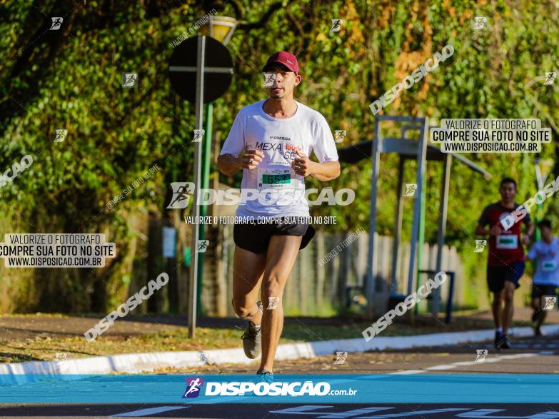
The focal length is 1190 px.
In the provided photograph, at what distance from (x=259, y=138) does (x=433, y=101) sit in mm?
11273

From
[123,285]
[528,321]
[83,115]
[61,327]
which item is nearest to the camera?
[61,327]

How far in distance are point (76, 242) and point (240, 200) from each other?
8667 mm

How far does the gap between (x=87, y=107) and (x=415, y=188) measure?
18.6 ft

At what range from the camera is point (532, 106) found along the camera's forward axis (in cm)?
1961

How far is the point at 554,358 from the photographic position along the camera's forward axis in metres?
13.7

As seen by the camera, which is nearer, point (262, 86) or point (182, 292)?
point (262, 86)

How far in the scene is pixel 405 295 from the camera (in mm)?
18893

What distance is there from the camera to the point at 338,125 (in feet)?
68.2

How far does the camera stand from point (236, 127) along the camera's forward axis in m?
8.53

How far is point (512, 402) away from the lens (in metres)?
8.43

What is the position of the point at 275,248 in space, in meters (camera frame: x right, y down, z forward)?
(-0.03, 0.28, 8.40)

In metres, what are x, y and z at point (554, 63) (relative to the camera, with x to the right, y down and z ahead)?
(4.23, -2.25, 18.40)

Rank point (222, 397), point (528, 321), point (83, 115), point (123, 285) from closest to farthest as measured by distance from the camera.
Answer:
point (222, 397) → point (83, 115) → point (123, 285) → point (528, 321)

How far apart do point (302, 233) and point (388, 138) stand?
10.3 meters

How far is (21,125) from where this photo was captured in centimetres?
1597

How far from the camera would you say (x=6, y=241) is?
16.3 metres

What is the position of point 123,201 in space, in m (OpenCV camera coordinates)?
(-2.48, -0.12, 18.92)

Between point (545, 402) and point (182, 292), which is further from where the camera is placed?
point (182, 292)

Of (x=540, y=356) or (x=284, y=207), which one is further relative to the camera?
(x=540, y=356)

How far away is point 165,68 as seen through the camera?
1744 cm

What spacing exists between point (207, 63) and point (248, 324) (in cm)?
447

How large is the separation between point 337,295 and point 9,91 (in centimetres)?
1243
